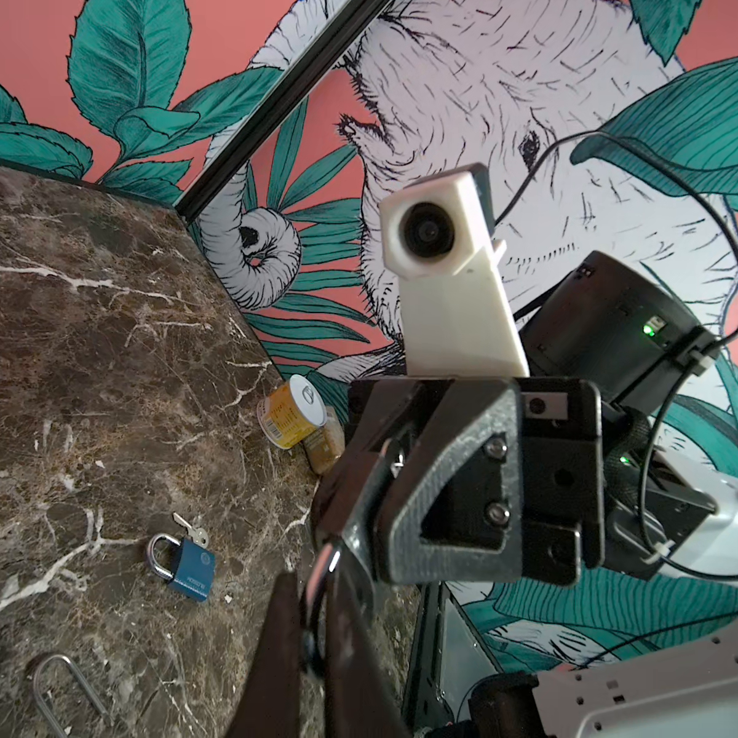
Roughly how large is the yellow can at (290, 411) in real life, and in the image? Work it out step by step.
True span ≈ 8.9 cm
Edges: (264, 431), (317, 393)
Apparent span = sqrt((317 - 264)^2 + (431 - 393)^2) = 65 px
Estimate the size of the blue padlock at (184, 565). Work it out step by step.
True span ≈ 6.0 cm
Edges: (147, 546), (212, 580)
Apparent span = sqrt((212 - 147)^2 + (580 - 546)^2) = 73 px
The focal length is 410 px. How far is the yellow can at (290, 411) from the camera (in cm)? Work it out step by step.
Distance = focal length * true span / apparent span = 410 * 8.9 / 65 = 56.1 cm
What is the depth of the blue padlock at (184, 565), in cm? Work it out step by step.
Distance = focal length * true span / apparent span = 410 * 6.0 / 73 = 33.7 cm
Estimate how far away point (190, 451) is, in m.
0.431
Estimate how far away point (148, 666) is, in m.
0.288
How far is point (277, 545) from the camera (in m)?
0.454
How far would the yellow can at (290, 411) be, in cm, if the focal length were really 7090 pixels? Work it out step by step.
Distance = focal length * true span / apparent span = 7090 * 8.9 / 65 = 970.8 cm
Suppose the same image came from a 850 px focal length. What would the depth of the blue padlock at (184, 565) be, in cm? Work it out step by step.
Distance = focal length * true span / apparent span = 850 * 6.0 / 73 = 69.9 cm
